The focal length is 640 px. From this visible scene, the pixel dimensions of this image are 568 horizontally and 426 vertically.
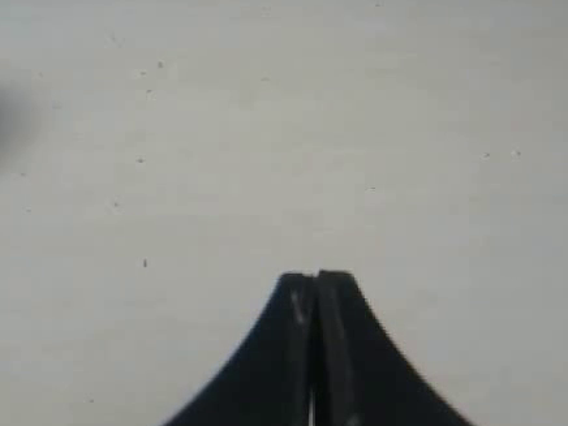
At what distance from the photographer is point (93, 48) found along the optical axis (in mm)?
516

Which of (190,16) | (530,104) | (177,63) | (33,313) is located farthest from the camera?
(190,16)

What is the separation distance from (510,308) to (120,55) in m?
0.350

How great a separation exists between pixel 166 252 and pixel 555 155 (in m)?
0.244

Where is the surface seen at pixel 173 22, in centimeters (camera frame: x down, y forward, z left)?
(-16.2, 54.2, 9.4)

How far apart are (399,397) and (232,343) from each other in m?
0.236

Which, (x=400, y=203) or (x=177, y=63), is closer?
(x=400, y=203)

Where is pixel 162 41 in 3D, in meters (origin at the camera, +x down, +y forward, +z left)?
(-0.140, 0.520, 0.099)

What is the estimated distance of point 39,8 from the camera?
573mm

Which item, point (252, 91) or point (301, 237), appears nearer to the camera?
point (301, 237)

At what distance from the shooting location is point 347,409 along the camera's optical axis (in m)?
0.076

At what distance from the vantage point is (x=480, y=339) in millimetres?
303

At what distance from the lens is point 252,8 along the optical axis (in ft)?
1.825

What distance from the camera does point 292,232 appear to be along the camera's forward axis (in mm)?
357

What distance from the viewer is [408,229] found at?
354 mm

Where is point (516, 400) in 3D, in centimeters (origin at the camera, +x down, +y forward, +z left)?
(7.9, 28.0, -9.9)

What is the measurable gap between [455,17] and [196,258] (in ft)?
1.069

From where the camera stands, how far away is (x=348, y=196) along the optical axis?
37.7 cm

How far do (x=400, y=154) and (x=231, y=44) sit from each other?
189 millimetres

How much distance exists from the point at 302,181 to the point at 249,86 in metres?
0.113

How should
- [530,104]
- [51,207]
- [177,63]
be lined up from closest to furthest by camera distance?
[51,207] < [530,104] < [177,63]

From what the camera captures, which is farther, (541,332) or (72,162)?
(72,162)

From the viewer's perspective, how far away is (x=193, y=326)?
316 mm
